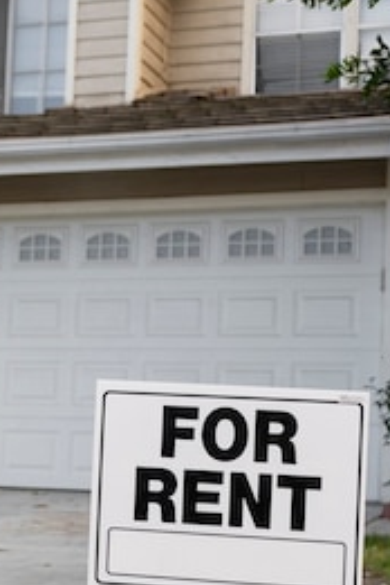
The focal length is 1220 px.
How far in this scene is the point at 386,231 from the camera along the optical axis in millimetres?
9950

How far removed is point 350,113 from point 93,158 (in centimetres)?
218

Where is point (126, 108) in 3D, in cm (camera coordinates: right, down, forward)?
(-63, -168, 1127)

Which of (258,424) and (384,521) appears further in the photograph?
(384,521)

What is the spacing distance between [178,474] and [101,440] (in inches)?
10.8

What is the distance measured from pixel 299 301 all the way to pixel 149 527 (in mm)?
6392

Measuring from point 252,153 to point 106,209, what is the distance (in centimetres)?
157

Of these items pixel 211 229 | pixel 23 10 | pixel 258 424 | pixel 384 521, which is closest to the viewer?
pixel 258 424

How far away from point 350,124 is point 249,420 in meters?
5.94

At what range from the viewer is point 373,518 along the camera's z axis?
8.78 m

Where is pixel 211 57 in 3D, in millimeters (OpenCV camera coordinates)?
(162, -2321, 12204)

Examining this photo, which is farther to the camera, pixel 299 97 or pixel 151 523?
pixel 299 97

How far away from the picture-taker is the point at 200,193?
1049 cm

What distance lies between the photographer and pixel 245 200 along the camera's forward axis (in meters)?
10.4

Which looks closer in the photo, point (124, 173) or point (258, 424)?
point (258, 424)

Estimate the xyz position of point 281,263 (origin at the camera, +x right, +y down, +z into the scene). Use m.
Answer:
(0.72, -0.24, 10.26)

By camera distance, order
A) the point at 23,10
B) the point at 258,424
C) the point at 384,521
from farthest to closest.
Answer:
the point at 23,10
the point at 384,521
the point at 258,424

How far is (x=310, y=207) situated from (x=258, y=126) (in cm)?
92

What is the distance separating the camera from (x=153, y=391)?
12.9 ft

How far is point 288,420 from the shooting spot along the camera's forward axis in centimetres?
386

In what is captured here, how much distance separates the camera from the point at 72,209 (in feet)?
35.6

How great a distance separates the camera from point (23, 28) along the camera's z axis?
12.3 meters

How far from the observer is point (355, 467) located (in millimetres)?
3818
